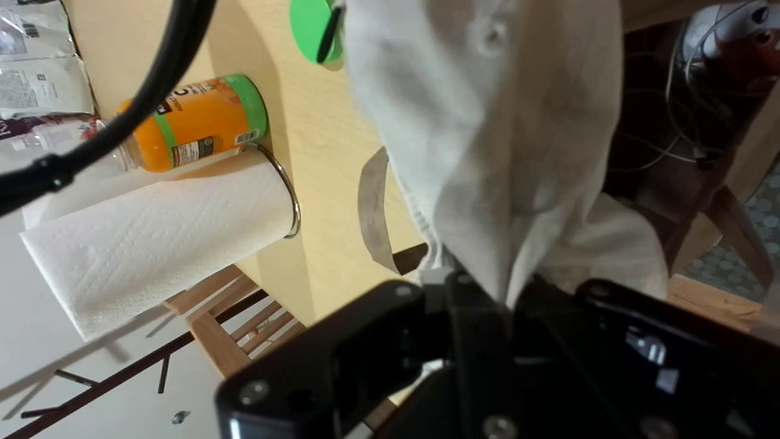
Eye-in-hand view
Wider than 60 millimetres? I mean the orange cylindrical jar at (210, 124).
Yep.
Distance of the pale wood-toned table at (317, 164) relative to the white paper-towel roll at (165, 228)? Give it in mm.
Between the white paper-towel roll at (165, 228) and the pale wood-toned table at (317, 164), the distance is 189 millimetres.
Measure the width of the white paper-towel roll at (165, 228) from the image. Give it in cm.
The width across the white paper-towel roll at (165, 228) works out to 13.3 centimetres.
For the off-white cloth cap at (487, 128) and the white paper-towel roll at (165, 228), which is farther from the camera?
Checking the off-white cloth cap at (487, 128) against the white paper-towel roll at (165, 228), the farther from the camera turns out to be the white paper-towel roll.
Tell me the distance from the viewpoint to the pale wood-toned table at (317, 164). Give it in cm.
The z-distance from the camera to the pale wood-toned table at (317, 164) is 55.1 centimetres.
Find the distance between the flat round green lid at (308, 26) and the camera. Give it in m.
The distance between the lens and the flat round green lid at (308, 26) is 0.424 metres.
